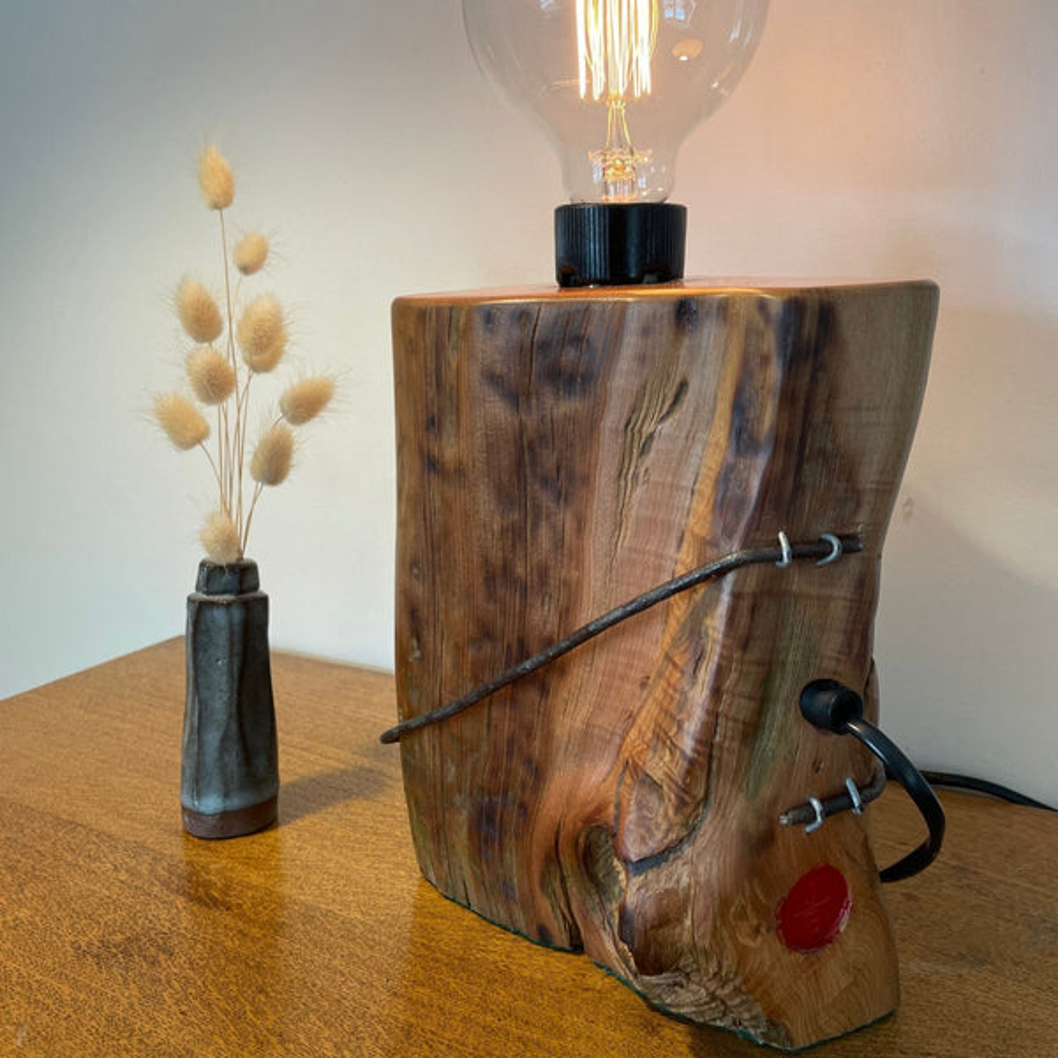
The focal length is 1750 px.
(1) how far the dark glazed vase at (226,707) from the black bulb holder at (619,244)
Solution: roughly 10.1 inches
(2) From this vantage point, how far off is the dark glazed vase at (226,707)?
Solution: It's roughly 28.6 inches from the lens.
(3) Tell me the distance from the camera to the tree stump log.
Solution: Maybe 22.4 inches.
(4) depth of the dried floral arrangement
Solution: Roughly 29.4 inches from the viewpoint.
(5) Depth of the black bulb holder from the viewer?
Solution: Roughly 24.7 inches from the viewpoint.
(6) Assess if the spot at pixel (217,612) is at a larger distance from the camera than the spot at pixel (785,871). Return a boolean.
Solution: true
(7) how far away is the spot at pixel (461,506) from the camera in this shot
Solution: Maybe 24.8 inches.
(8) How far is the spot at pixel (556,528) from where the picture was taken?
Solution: Looks like 23.9 inches.
